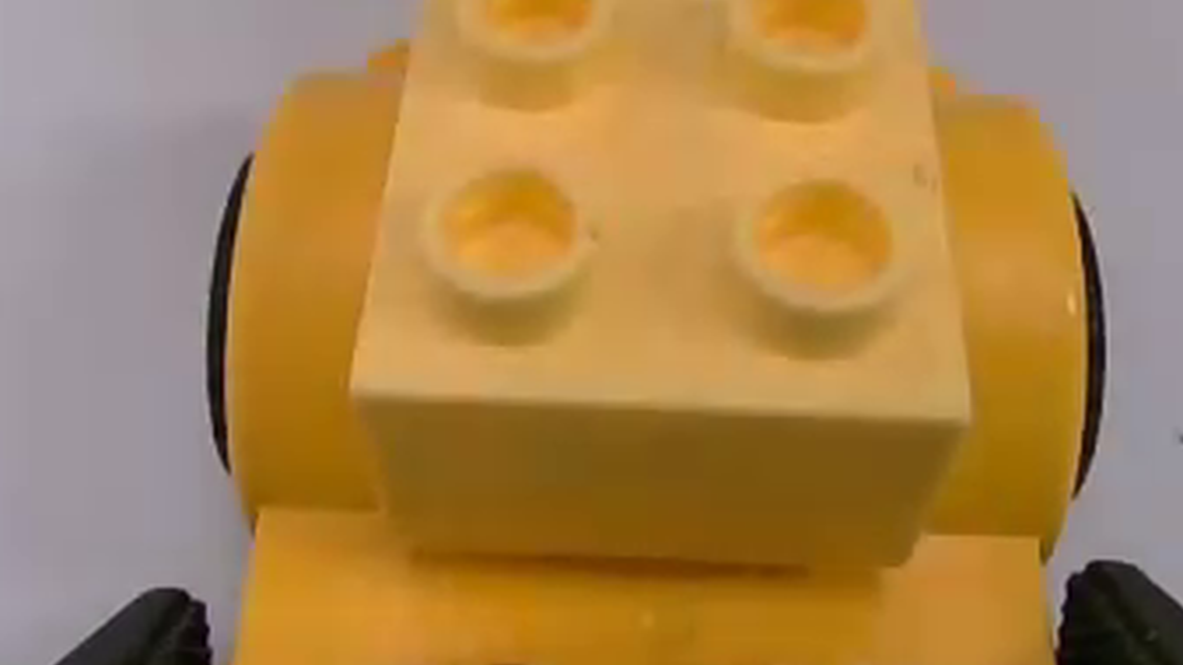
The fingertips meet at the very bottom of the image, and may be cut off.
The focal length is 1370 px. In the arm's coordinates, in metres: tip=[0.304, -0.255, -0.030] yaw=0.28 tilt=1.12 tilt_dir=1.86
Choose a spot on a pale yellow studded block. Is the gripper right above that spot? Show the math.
Pale yellow studded block: at (666, 334)
Spot straight below the gripper: (628, 659)
Offset right in the picture ≈ 0.003 m
Offset up in the picture ≈ 0.006 m
Picture right, in the arm's axes = (cos(yaw), sin(yaw)) = (cos(0.28), sin(0.28)) = (0.961, 0.276)
Picture up, in the arm's axes = (-sin(yaw), cos(yaw)) = (-0.276, 0.961)
Move = offset right * picture right + offset up * picture up = 0.003 * (0.961, 0.276) + 0.006 * (-0.276, 0.961) = (0.001, 0.007) m
Goal = tip + move = (0.304, -0.255) + (0.001, 0.007) = (0.305, -0.248) m
Length of the move = sqrt(0.001^2 + 0.007^2) = 0.007 m
Lined up (within 0.02 m)? 0.007 < 0.02, so yes
